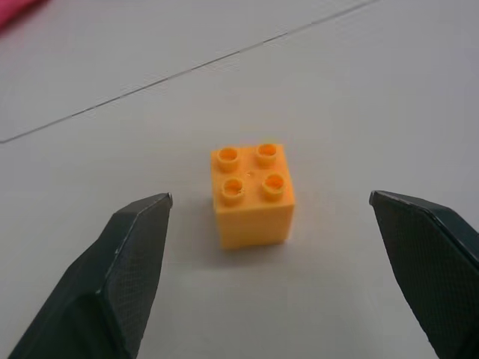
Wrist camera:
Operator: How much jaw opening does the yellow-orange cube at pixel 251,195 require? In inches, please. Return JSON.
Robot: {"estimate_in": 1.1}
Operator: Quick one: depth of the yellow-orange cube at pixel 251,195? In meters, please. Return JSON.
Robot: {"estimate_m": 0.105}
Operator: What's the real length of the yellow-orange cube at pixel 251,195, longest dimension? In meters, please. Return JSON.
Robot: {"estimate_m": 0.040}
